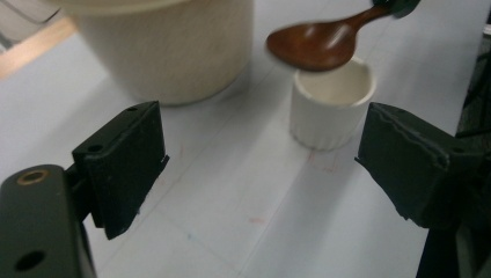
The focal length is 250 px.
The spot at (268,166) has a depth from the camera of 23.9cm.
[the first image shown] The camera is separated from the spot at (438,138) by 7.1cm.
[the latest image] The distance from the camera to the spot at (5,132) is 27.9cm.
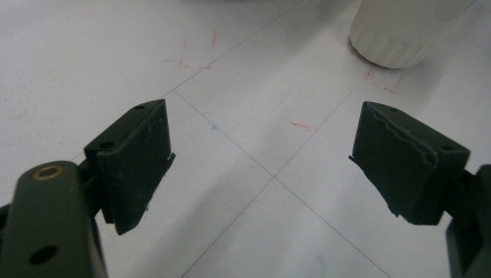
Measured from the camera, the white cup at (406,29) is 16.6cm away.
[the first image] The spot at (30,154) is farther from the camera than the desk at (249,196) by 3.7cm.
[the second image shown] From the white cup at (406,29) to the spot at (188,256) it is 19.3cm.
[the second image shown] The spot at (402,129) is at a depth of 7.8cm.
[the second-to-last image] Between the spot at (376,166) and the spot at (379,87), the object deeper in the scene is the spot at (379,87).
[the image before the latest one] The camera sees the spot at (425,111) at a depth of 26.0cm.
